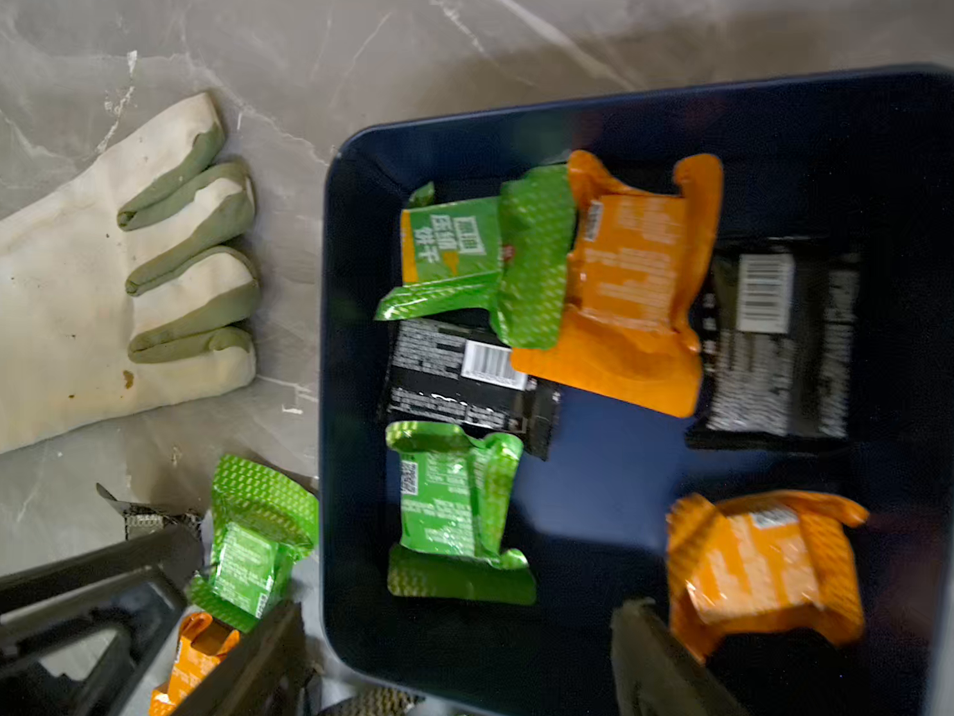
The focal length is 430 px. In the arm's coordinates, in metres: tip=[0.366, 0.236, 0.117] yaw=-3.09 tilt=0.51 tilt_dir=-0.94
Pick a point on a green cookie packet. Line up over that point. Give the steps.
Green cookie packet: pixel (457, 472)
Where the gripper would land: (512, 495)
Error right in the picture ≈ -0.023 m
Error up in the picture ≈ 0.009 m
Picture right, in the arm's axes = (cos(yaw), sin(yaw)) = (cos(-3.09), sin(-3.09)) = (-0.999, -0.052)
Picture up, in the arm's axes = (-sin(yaw), cos(yaw)) = (0.052, -0.999)
Move = error right · picture right + error up · picture up = -0.023 · (-0.999, -0.052) + 0.009 · (0.052, -0.999) = (0.023, -0.008) m
Goal = tip + move = (0.366, 0.236) + (0.023, -0.008) = (0.389, 0.228) m
Length of the move = √(0.023² + (-0.008)²) = 0.024 m
Lined up before the move (within 0.02 m)? 0.024 ≥ 0.02, so no
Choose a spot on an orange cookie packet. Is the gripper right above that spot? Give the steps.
Orange cookie packet: pixel (761, 555)
Where the gripper would land: (512, 495)
Error right in the picture ≈ 0.088 m
Error up in the picture ≈ -0.010 m
Picture right, in the arm's axes = (cos(yaw), sin(yaw)) = (cos(-3.09), sin(-3.09)) = (-0.999, -0.052)
Picture up, in the arm's axes = (-sin(yaw), cos(yaw)) = (0.052, -0.999)
Move = error right · picture right + error up · picture up = 0.088 · (-0.999, -0.052) + (-0.010) · (0.052, -0.999) = (-0.088, 0.005) m
Goal = tip + move = (0.366, 0.236) + (-0.088, 0.005) = (0.278, 0.241) m
Length of the move = √((-0.088)² + 0.005²) = 0.088 m
Lined up (within 0.02 m)? 0.088 ≥ 0.02, so no
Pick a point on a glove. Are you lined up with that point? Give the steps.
Glove: pixel (93, 295)
Where the gripper would land: (512, 495)
Error right in the picture ≈ -0.248 m
Error up in the picture ≈ 0.086 m
Picture right, in the arm's axes = (cos(yaw), sin(yaw)) = (cos(-3.09), sin(-3.09)) = (-0.999, -0.052)
Picture up, in the arm's axes = (-sin(yaw), cos(yaw)) = (0.052, -0.999)
Move = error right · picture right + error up · picture up = -0.248 · (-0.999, -0.052) + 0.086 · (0.052, -0.999) = (0.252, -0.073) m
Goal = tip + move = (0.366, 0.236) + (0.252, -0.073) = (0.618, 0.163) m
Length of the move = √(0.252² + (-0.073)²) = 0.262 m
Lined up (within 0.02 m)? 0.262 ≥ 0.02, so no
